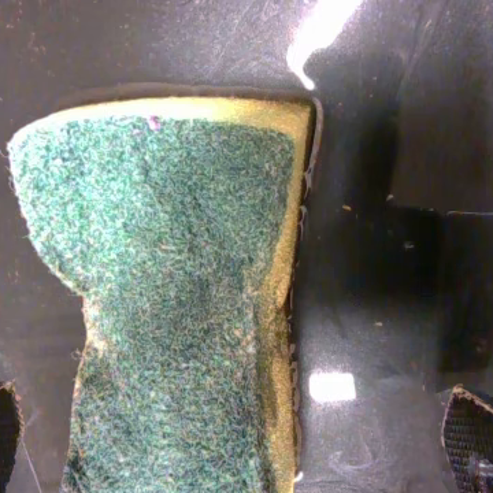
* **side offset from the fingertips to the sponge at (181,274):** 0.010 metres to the left
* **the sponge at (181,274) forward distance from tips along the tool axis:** 0.010 metres
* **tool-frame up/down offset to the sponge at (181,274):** 0.027 metres up
